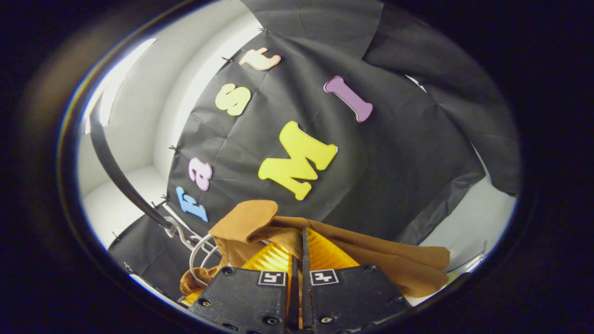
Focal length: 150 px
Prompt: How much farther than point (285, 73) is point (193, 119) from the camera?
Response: 10.2 centimeters, approximately.

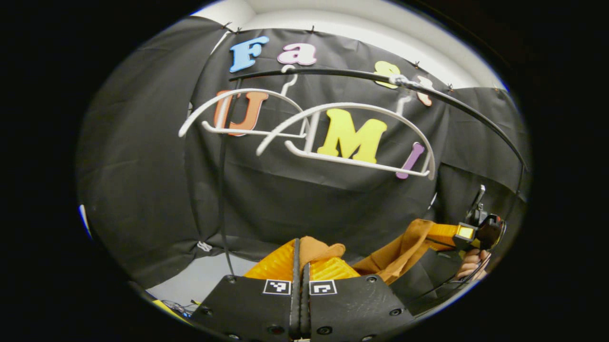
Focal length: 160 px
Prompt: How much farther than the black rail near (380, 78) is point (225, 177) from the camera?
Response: 59.5 centimeters, approximately.

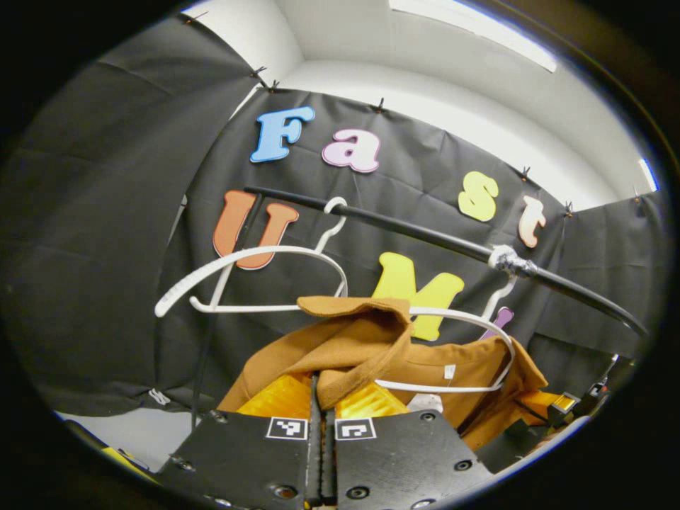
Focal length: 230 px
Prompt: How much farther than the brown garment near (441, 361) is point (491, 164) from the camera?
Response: 54.9 centimeters, approximately.

